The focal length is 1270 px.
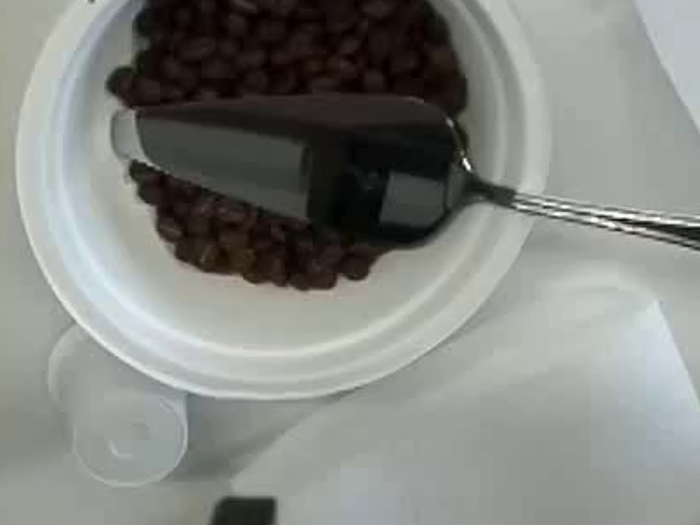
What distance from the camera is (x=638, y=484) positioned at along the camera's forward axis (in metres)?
0.51

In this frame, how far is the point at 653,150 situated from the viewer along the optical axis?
454 mm

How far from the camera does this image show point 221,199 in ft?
1.35

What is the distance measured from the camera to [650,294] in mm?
454

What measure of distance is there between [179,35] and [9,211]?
82 millimetres

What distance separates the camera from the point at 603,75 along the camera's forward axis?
17.20 inches

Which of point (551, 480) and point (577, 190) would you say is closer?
point (577, 190)

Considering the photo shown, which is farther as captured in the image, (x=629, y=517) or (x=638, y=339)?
(x=629, y=517)

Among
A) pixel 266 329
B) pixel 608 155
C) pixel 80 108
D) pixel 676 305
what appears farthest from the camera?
pixel 676 305

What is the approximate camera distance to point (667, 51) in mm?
430

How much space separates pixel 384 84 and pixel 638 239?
0.421 feet

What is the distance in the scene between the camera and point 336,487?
468mm

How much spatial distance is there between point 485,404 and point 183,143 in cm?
14.6

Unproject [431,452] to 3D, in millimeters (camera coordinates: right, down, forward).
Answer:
(30, 71, 469)

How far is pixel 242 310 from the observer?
0.42m

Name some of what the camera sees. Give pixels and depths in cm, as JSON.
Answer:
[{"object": "small translucent cup", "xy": [129, 435], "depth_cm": 41.1}, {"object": "cake spatula", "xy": [384, 169], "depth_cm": 40.0}, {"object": "white bowl", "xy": [282, 371], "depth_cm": 40.8}]

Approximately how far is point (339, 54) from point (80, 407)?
0.14 m

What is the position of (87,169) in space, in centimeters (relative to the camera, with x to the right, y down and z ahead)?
(-8.0, -2.8, 39.5)
